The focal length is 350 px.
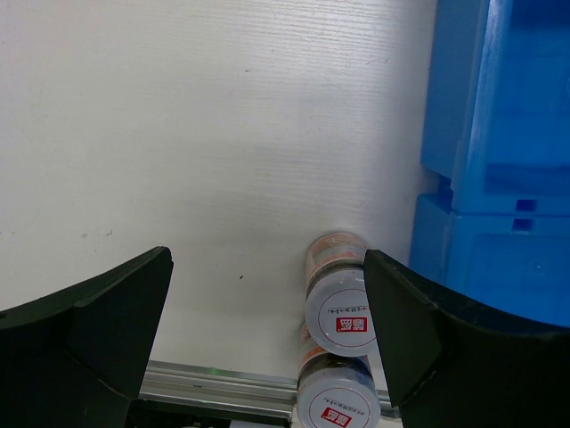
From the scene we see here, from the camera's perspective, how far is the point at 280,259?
0.326m

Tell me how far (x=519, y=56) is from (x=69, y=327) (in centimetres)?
33.0

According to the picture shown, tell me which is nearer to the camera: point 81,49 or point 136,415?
point 81,49

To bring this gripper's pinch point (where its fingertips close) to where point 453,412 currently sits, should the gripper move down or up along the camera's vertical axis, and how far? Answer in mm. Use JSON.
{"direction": "down", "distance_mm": 25}

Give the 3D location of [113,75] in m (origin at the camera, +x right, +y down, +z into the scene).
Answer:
(-0.138, -0.119, 0.291)

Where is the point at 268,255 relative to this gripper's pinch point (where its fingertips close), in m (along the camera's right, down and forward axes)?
(-0.004, 0.019, 0.176)

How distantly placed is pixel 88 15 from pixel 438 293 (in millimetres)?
328

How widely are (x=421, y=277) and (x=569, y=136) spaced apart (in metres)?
0.266

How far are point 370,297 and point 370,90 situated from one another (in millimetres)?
197

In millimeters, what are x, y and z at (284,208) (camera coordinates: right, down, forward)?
(6, -8, 312)

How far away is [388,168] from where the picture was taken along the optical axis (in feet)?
0.970

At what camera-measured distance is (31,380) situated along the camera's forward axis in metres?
0.068

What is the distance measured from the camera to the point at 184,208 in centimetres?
31.9

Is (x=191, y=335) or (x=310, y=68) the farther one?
(x=191, y=335)

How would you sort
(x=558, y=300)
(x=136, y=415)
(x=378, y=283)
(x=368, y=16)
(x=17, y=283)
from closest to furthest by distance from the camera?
(x=378, y=283), (x=368, y=16), (x=558, y=300), (x=17, y=283), (x=136, y=415)

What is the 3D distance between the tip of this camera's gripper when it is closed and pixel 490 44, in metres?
0.150

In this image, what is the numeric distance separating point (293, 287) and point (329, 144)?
13.7cm

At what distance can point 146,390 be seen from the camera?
38.0cm

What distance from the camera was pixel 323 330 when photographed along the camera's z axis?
236mm

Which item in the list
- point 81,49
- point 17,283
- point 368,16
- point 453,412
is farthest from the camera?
point 17,283

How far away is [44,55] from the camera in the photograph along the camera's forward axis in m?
0.291

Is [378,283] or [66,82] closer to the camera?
[378,283]

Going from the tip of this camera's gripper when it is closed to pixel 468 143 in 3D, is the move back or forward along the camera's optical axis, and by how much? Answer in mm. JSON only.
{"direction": "forward", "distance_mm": 33}

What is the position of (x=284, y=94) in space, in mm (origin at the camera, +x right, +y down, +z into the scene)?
(5, -100, 286)

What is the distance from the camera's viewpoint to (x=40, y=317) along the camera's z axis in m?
0.074

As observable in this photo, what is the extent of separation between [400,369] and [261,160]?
22.4 cm

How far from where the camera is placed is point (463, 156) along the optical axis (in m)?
0.186
